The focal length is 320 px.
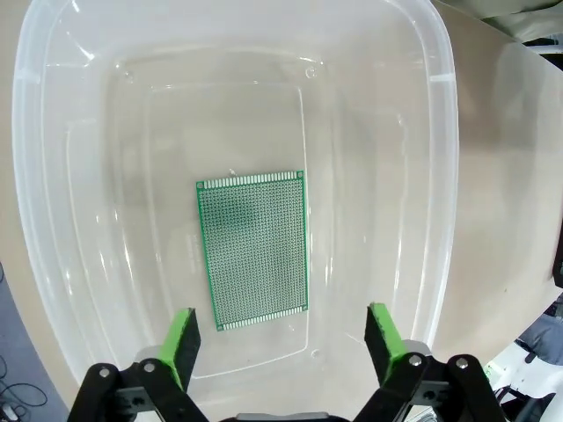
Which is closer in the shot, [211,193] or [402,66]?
[402,66]

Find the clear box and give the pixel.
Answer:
(440,176)

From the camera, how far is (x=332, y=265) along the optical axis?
10.52 inches

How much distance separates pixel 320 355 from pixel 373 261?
10.7cm

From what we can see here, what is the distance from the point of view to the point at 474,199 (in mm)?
334

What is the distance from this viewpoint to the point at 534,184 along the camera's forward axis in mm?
406

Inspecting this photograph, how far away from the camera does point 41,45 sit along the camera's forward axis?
0.081m

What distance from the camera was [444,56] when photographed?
0.471 feet

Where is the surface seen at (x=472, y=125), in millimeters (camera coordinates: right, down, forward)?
(217, -102, 306)

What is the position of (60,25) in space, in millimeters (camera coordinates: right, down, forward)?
(-92, -79, 90)

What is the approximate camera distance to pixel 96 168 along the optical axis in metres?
0.178

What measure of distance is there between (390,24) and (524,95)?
36.6 centimetres

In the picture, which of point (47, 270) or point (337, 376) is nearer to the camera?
point (47, 270)

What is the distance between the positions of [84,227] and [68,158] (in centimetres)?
4.7

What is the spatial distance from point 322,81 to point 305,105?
0.079 ft

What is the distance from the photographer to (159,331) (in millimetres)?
224

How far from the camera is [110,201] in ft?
0.615

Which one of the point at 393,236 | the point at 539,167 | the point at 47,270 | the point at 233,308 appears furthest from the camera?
the point at 539,167
